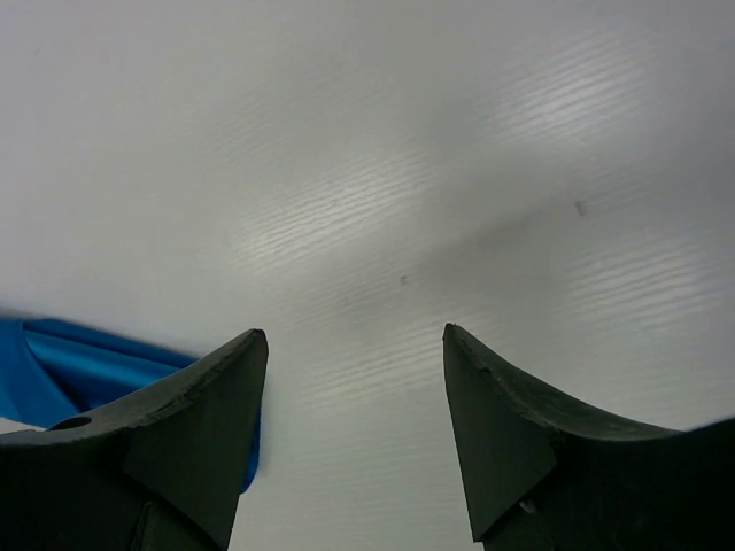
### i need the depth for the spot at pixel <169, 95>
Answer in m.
0.260 m

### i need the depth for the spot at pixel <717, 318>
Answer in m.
0.199 m

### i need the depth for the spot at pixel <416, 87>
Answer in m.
0.216 m

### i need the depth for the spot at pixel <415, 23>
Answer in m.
0.209 m

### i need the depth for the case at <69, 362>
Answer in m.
0.315 m

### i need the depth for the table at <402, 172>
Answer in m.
0.228 m

